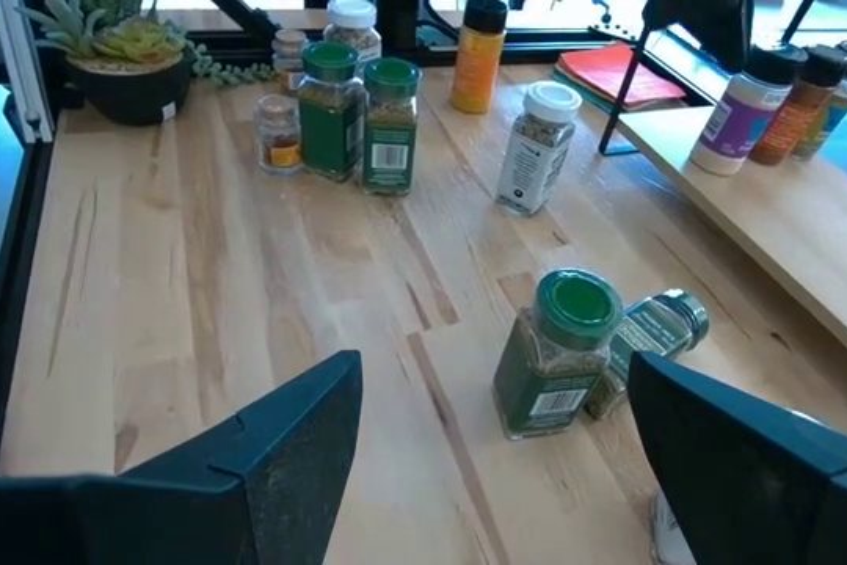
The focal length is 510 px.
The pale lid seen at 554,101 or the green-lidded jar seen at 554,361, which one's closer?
Should be the green-lidded jar.
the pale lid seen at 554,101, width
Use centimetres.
About 4.2 centimetres, judging by the image.
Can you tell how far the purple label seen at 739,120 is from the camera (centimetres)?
Estimated at 43.6 centimetres.
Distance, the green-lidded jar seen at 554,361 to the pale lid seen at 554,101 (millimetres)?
Around 233 millimetres.
